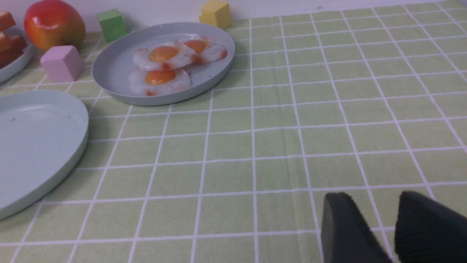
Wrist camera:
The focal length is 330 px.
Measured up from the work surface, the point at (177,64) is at 1.7 cm.
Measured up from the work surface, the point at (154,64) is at 2.0 cm.
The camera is 23.4 cm above the work surface.
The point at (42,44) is 2.9 cm above the work surface.
